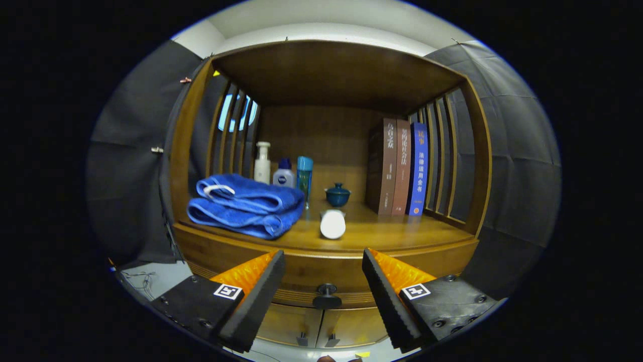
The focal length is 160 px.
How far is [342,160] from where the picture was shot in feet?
1.750

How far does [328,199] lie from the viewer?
1.471 ft

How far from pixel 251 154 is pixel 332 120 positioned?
300mm

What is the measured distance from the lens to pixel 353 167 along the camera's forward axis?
1.756 feet

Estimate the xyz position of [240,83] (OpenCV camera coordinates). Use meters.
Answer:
(-0.227, -0.321, 0.312)

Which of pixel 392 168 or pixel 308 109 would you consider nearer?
pixel 392 168

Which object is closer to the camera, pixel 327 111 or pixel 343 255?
pixel 343 255

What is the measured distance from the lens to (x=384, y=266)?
0.109m

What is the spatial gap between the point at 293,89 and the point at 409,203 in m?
0.476

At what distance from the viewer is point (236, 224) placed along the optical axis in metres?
0.202

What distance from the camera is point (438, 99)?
30.5 cm

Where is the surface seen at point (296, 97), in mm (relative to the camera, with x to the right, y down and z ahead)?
(-91, -328, 447)

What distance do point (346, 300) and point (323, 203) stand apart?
326 mm

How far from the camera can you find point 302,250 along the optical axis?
195 mm

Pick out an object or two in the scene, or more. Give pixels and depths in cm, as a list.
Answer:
- worktop [401, 234]: 25.0 cm

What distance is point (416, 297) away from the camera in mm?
54

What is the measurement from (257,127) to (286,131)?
0.350 ft

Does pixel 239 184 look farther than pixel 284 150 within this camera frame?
No
